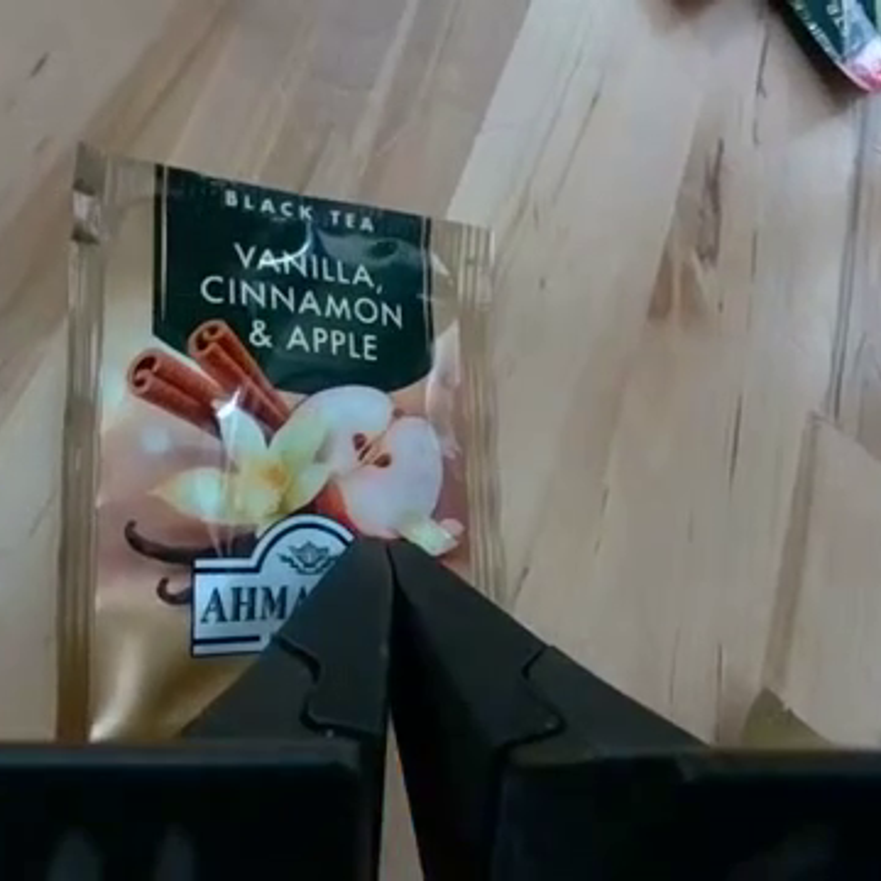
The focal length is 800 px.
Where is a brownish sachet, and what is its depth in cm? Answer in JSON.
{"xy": [331, 466], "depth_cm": 9.9}
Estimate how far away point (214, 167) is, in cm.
9.7
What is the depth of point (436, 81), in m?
0.11
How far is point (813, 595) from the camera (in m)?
0.13
